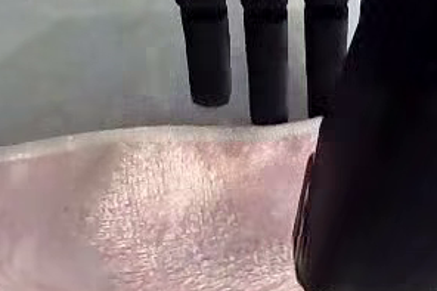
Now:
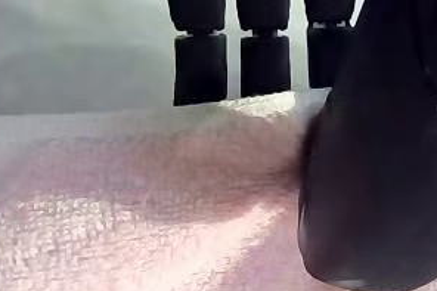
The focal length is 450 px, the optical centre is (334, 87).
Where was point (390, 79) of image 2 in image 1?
on the gripper
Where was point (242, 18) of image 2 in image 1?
on the gripper
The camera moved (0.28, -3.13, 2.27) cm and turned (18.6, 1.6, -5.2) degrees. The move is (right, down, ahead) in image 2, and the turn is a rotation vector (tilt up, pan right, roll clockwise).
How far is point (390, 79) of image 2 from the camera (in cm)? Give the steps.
Match in image 1: it moves with the camera, so can't triangulate
Depth by eye ≈ 6.3 cm
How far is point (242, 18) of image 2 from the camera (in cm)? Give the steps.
Match in image 1: it moves with the camera, so can't triangulate
Depth by eye ≈ 13.1 cm
